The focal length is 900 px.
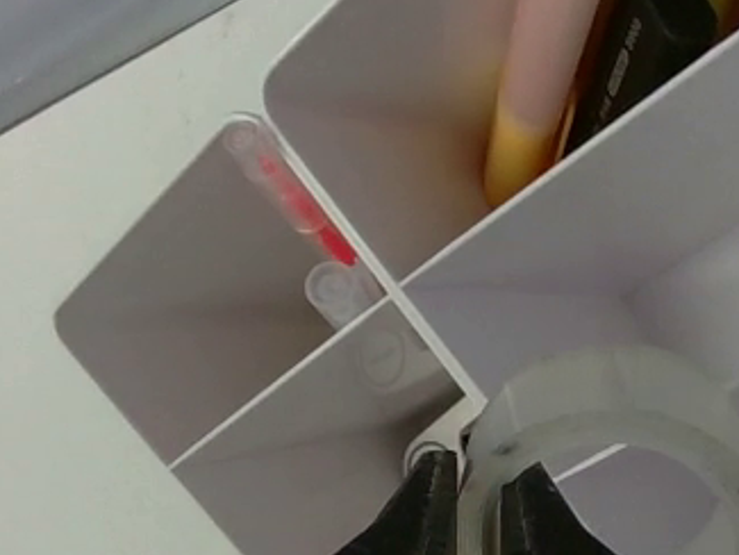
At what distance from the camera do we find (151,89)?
1.461 ft

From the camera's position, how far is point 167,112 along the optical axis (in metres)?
0.437

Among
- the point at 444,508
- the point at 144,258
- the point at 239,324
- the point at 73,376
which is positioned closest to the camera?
the point at 444,508

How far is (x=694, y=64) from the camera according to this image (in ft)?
0.501

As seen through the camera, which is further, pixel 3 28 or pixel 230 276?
pixel 3 28

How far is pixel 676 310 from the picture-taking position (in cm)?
26.4

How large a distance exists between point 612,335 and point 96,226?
0.998ft

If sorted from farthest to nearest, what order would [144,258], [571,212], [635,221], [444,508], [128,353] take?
[128,353] > [144,258] > [635,221] > [571,212] > [444,508]

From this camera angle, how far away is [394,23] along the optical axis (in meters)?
0.187

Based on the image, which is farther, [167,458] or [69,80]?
[69,80]

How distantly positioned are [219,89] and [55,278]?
0.156 m

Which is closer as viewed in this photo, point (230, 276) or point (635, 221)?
point (635, 221)

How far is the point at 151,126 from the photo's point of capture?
0.445 m

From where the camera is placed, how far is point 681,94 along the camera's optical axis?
15.8cm

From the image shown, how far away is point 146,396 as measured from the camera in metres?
0.254

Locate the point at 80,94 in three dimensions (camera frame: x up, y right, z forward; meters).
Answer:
(0.092, -0.145, 0.483)

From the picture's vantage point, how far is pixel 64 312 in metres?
0.245

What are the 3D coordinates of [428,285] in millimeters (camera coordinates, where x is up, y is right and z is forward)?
(-2, 13, 195)

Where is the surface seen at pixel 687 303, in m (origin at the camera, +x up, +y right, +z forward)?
(-0.008, 0.096, 0.262)

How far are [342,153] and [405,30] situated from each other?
2.9 centimetres

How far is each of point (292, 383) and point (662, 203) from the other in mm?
99

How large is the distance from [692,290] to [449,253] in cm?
11.0

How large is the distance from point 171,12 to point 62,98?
90 mm
